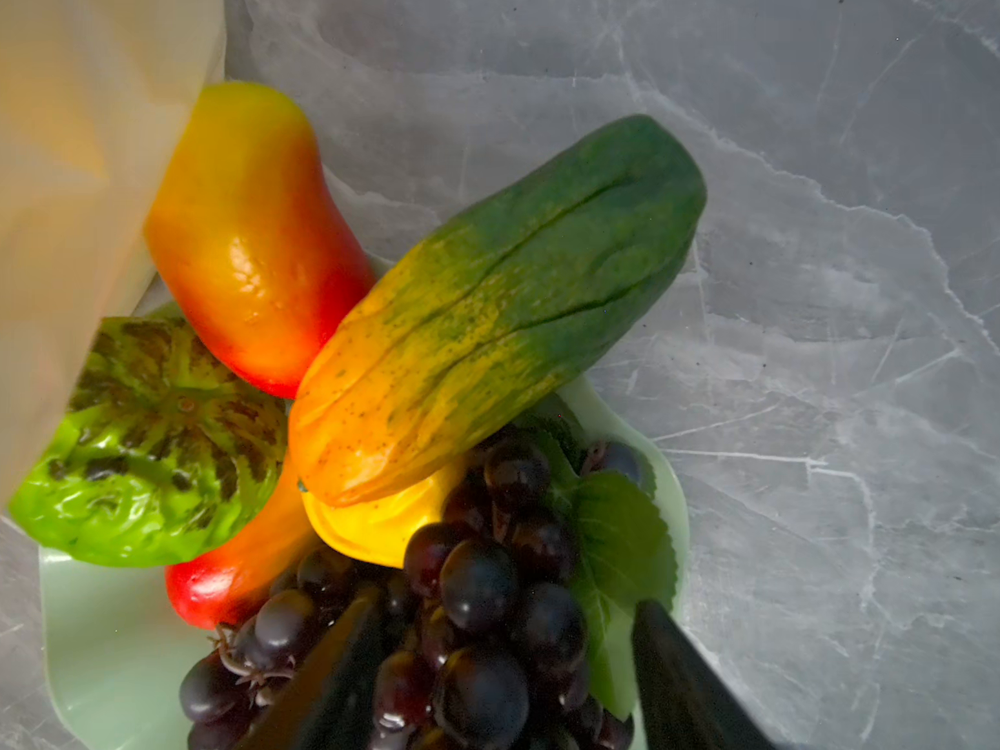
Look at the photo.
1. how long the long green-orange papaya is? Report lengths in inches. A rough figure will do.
5 inches
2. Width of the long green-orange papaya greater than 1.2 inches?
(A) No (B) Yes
(B) Yes
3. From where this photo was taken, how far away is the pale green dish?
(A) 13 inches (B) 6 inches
(B) 6 inches
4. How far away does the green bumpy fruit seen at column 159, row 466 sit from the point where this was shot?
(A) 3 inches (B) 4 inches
(B) 4 inches
